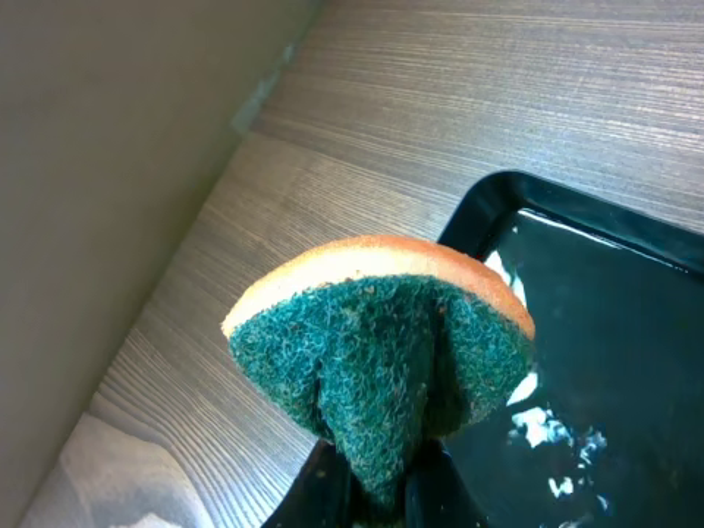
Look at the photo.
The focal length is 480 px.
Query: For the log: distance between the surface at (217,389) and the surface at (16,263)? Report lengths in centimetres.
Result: ~19.1 cm
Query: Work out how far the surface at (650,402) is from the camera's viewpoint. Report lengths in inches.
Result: ~8.7 in
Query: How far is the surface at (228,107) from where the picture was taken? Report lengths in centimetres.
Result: ~46.4 cm
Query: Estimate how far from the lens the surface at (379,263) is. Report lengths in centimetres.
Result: ~6.6 cm
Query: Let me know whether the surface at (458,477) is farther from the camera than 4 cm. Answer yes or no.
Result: Yes
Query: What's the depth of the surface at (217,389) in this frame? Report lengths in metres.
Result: ~0.385 m
